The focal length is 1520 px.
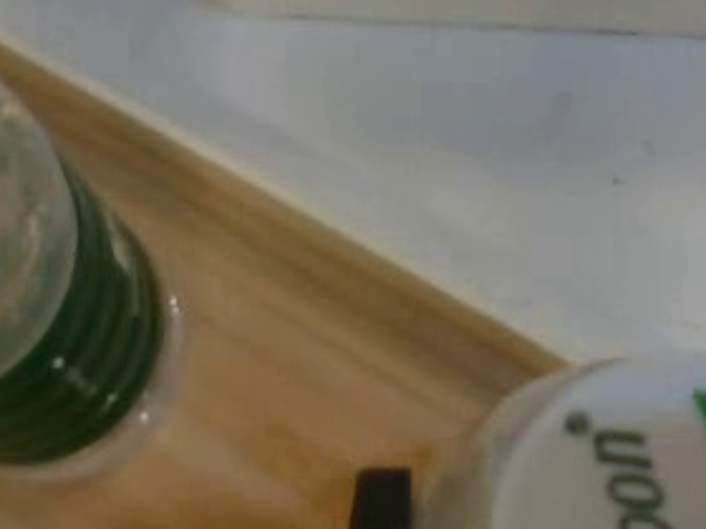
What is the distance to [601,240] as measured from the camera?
1.160ft

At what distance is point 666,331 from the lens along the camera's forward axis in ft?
1.136

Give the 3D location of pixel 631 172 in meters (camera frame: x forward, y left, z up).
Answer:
(0.356, -0.065, 0.021)

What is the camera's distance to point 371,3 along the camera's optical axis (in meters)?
0.363

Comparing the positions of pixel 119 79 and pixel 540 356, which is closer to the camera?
pixel 540 356

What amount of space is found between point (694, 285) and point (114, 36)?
0.155 metres

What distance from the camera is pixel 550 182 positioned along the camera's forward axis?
35.8 centimetres

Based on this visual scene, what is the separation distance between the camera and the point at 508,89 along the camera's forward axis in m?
0.365

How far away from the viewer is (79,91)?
0.366 m

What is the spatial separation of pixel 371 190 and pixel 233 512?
8.3 cm

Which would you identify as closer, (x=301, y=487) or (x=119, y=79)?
(x=301, y=487)

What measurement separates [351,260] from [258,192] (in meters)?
0.028

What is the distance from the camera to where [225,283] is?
1.170 feet

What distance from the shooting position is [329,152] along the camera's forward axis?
0.368 metres

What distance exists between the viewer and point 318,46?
374 mm

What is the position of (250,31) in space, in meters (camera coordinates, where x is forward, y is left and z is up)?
(0.378, 0.025, 0.058)

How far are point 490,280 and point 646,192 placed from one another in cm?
4.1

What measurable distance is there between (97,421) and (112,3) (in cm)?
11.7

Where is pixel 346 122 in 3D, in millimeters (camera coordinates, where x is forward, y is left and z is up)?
(369, 2, 35)
